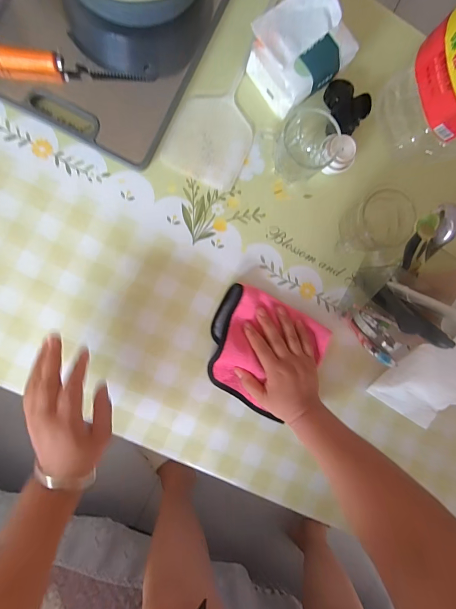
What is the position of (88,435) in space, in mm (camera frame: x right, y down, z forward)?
(-151, 141, 363)

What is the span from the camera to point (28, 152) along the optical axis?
0.44 meters

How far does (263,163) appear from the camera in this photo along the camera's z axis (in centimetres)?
46.9

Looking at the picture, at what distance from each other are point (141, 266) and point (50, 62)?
0.28m

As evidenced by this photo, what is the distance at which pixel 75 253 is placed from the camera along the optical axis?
17.87 inches

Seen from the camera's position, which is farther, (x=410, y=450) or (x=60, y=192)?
(x=410, y=450)

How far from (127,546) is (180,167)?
861 millimetres

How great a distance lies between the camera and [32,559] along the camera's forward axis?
13.10 inches

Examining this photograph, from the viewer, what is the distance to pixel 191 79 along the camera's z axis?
0.46m

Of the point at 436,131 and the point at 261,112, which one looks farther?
the point at 261,112

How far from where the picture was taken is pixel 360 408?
1.688 ft

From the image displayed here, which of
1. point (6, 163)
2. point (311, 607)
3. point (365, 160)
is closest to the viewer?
point (6, 163)

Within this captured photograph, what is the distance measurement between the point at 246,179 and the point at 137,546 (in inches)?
34.29

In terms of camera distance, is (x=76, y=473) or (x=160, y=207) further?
(x=160, y=207)

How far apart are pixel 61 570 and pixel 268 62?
96.3cm

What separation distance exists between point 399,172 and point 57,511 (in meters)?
0.64

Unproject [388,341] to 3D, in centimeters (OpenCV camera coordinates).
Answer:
(24.0, 5.4, 48.2)

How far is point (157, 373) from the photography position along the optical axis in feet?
1.57

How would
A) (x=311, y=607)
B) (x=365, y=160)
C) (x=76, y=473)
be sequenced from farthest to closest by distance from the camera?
1. (x=311, y=607)
2. (x=365, y=160)
3. (x=76, y=473)

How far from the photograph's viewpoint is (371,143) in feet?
1.62

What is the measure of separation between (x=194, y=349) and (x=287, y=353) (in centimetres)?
13.4

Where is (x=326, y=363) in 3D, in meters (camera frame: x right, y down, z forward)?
(0.158, 0.094, 0.521)

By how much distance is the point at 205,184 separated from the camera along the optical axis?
0.47 meters
